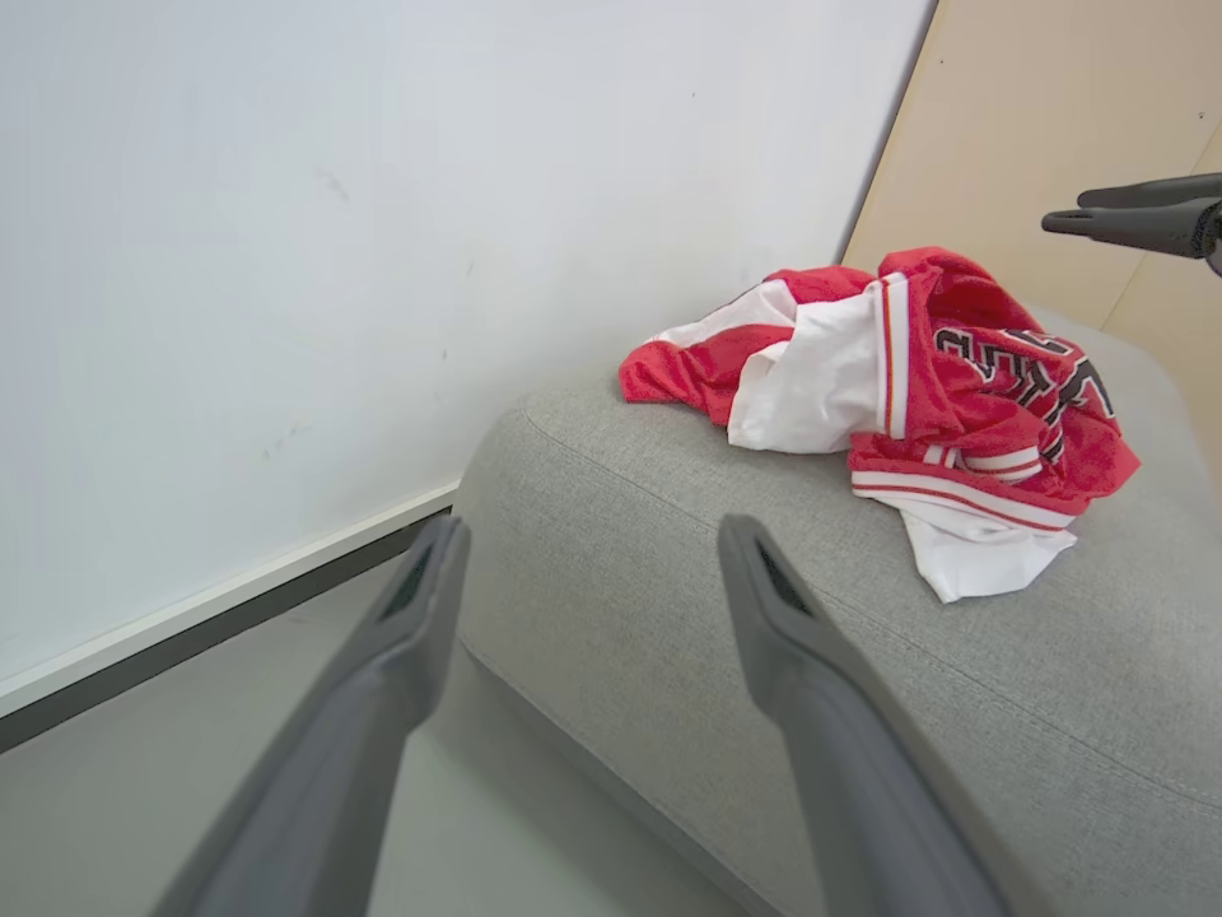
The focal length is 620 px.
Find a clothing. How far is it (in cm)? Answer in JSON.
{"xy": [908, 383], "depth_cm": 36.1}
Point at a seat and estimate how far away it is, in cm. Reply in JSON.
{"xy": [908, 664], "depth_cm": 33.6}
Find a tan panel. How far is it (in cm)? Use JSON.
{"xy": [1162, 127], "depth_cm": 105.3}
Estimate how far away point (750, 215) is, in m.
1.110
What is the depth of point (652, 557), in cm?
40.6
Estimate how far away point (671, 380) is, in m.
0.470
